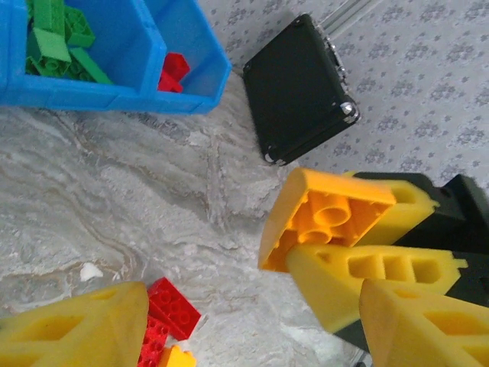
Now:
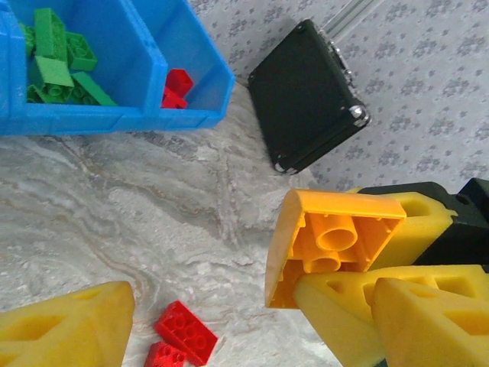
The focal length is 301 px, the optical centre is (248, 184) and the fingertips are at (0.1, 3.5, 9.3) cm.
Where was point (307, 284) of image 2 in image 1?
[299, 253]
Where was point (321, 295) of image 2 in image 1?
[310, 263]
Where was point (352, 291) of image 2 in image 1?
[338, 262]
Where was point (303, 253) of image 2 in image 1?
[299, 226]
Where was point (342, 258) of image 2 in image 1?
[333, 233]
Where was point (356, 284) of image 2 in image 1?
[342, 256]
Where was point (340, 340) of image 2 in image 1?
[322, 301]
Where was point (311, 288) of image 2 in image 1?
[302, 256]
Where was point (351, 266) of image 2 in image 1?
[339, 241]
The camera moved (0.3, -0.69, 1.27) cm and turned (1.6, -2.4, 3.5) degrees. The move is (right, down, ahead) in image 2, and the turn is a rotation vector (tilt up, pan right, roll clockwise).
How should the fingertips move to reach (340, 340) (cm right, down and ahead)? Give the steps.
Same point in image 1: (322, 301)
Lens distortion: small
Without the rotation = (322, 301) rotated by (-1.6, 2.4, -3.5) degrees = (344, 307)
Shift in y = 307 − 340 = -33 px
Pixels from centre = 307 − 184 = 123 px
Depth = (focal length × move down − pixels from centre × move ahead) / shift = (301 × (-0.69) − 123 × 1.27) / (-33) = (-207.69 − 156.21) / (-33) = -363.9 / (-33) = 11.0 cm
Right of the camera = (x − centre x) × depth / focal length = (340 − 248) × 11.0 / 301 = 3.4 cm
Down from the camera = (y − centre y) × depth / focal length = (340 − 184) × 11.0 / 301 = 5.7 cm
Offset = (right, down, depth) − fingertips = (3.4, 5.7, 11.0) − (0.1, 3.5, 9.3) = (3.3, 2.2, 1.7) cm
Between the fingers? no
